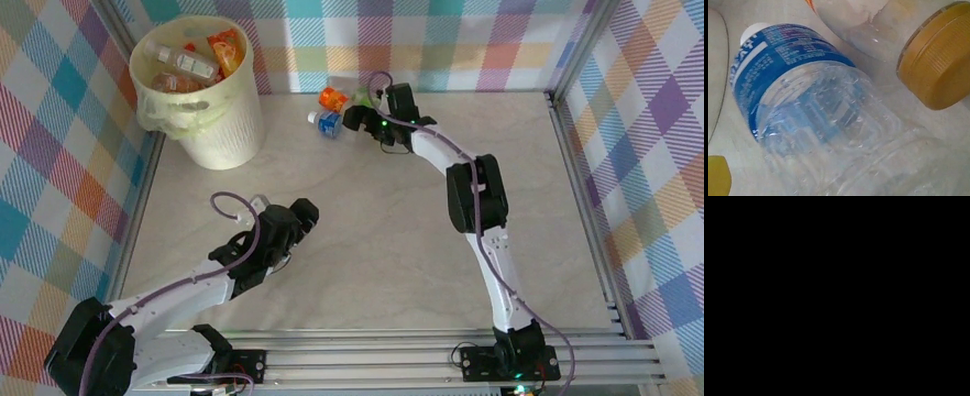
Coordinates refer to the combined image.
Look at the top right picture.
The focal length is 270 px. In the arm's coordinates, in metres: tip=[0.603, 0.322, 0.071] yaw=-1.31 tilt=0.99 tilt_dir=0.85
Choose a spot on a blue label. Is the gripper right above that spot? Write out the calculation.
Blue label: at (784, 59)
Going straight down, the gripper lands at: (933, 163)
Gap right in the image ≈ -0.042 m
Gap up in the image ≈ 0.047 m
Image right, in the arm's axes = (cos(yaw), sin(yaw)) = (cos(-1.31), sin(-1.31)) = (0.258, -0.966)
Image up, in the arm's axes = (-sin(yaw), cos(yaw)) = (0.966, 0.258)
Move = gap right * image right + gap up * image up = -0.042 * (0.258, -0.966) + 0.047 * (0.966, 0.258) = (0.035, 0.053) m
New position = tip + move = (0.603, 0.322) + (0.035, 0.053) = (0.638, 0.375) m
Length of the move = sqrt(0.035^2 + 0.053^2) = 0.064 m
Lined up (within 0.02 m)? 0.064 >= 0.02, so no
